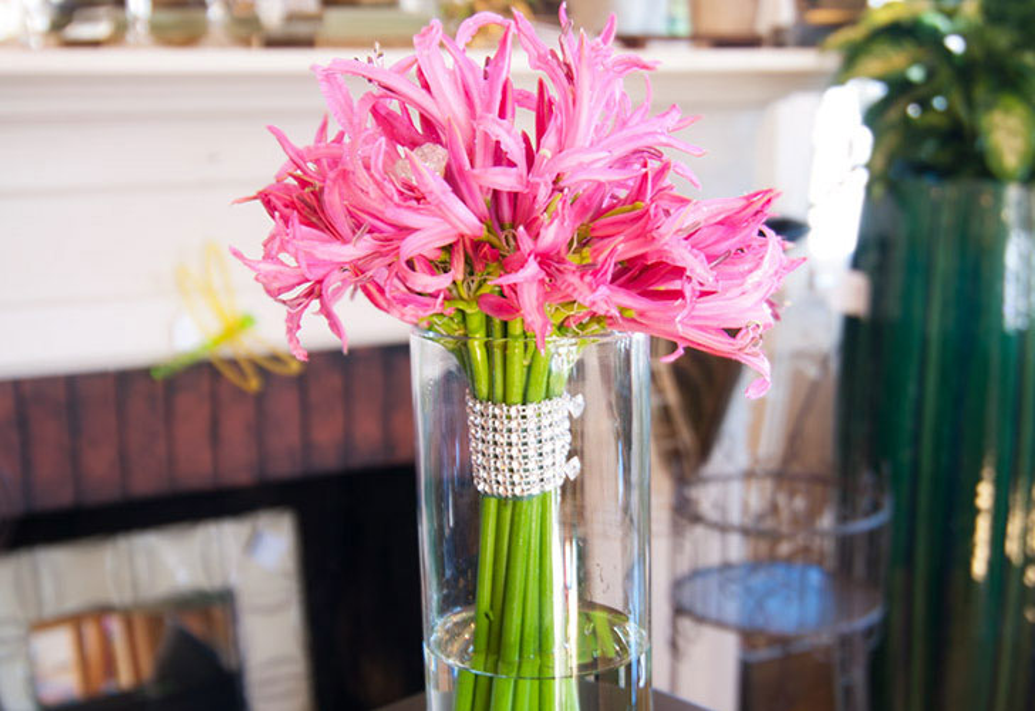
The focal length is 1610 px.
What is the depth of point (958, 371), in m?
1.840
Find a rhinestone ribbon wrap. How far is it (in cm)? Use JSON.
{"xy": [522, 445], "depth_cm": 76.3}
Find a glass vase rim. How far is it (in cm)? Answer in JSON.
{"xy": [549, 340], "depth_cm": 75.9}
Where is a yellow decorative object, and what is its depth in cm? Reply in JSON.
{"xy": [223, 329], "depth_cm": 168.9}
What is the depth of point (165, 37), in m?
1.538
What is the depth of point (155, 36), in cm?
153.8
